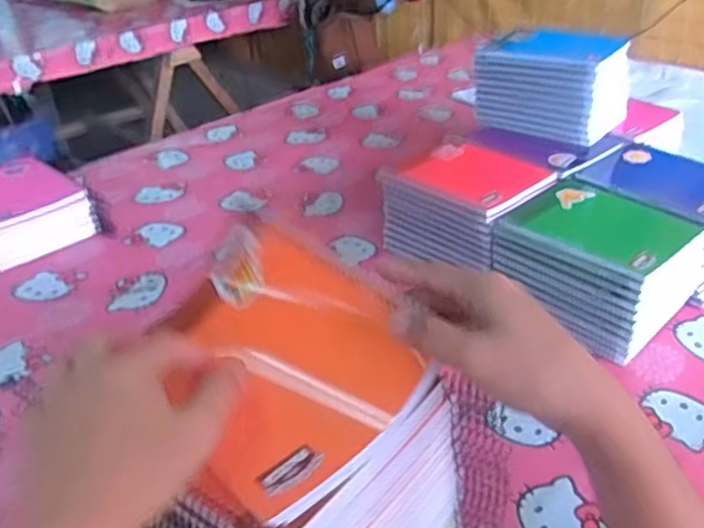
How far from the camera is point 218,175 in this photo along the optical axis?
130.1 cm

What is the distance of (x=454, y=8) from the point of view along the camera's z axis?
2195 mm

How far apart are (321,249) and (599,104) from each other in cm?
50.3

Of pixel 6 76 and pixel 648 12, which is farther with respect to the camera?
pixel 6 76

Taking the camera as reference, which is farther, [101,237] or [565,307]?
[101,237]

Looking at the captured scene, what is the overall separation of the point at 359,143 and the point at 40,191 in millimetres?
559

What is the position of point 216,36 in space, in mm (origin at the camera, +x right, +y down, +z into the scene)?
(-499, -861, 2630)

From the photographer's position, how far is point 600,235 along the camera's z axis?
2.619ft

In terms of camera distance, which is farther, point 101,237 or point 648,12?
point 648,12

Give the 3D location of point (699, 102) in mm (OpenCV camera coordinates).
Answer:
(760, -354, 1377)

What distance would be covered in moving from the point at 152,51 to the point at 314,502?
7.666ft

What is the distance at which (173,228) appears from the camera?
1.13 m

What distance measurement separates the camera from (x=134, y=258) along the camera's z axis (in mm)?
1062

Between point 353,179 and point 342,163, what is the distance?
83 mm

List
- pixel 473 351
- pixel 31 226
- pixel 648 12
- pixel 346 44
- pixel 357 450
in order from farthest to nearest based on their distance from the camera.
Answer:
pixel 346 44 > pixel 648 12 > pixel 31 226 > pixel 357 450 > pixel 473 351

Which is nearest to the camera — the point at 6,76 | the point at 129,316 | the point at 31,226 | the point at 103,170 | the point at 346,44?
the point at 129,316

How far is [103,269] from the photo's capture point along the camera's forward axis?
1047 mm

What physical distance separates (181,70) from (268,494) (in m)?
2.52

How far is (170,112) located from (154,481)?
256.4 centimetres

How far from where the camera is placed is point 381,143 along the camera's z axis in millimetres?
1359

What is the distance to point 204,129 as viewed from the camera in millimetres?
1482

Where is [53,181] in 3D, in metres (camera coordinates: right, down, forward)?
(-0.468, -0.135, 1.162)

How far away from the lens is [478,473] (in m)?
0.48
